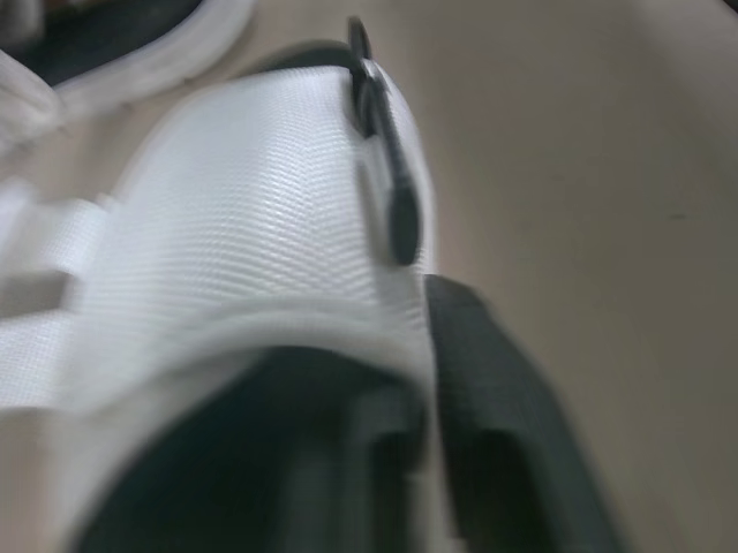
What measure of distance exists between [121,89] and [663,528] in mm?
303

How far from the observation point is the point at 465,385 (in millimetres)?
63

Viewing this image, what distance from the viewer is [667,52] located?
0.140 m

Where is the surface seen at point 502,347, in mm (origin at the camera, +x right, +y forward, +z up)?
(19, 68, -11)

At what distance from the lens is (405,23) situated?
197 mm

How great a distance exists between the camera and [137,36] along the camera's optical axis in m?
0.251

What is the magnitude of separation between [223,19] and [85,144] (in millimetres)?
105

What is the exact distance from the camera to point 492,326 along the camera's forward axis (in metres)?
0.070

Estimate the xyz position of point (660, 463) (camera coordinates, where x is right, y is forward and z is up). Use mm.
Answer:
(59, 92, -40)

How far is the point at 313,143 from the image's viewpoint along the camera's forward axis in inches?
3.43

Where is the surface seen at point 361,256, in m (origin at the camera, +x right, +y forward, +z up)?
(-0.002, 0.072, 0.002)

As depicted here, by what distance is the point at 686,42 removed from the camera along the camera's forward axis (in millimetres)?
139

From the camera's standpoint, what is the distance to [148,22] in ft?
0.825

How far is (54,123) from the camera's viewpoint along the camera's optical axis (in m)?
0.274

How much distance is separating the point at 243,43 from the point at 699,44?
0.212 metres
